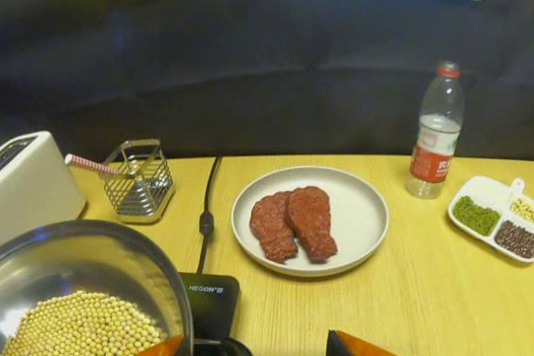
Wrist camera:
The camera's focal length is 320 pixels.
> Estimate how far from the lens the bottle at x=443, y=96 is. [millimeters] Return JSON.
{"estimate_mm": 343}
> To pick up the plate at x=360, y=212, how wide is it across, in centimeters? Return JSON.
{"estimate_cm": 21.1}
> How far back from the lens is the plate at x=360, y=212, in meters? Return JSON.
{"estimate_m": 0.431}
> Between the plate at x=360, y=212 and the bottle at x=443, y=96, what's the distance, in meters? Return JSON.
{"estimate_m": 0.223}
